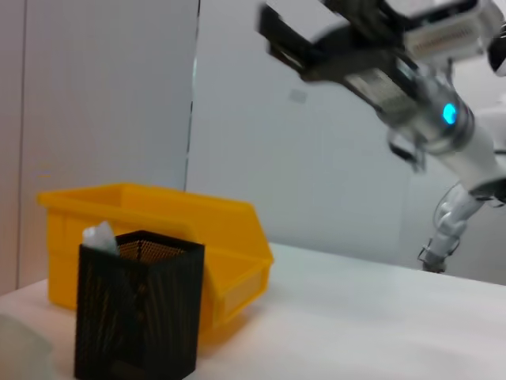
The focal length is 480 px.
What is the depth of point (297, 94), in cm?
83.3
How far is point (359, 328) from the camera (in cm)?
52.8
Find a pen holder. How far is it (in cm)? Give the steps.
Location: (139, 294)
Edges: (78, 304), (199, 309)
Apparent size = √((199 - 78)² + (309 - 304)²) = 121 px
True size ≈ 9.5 cm
Distance from the camera = focal length · true size / apparent size = 480 · 9.5 / 121 = 37.7 cm
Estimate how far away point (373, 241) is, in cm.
82.4
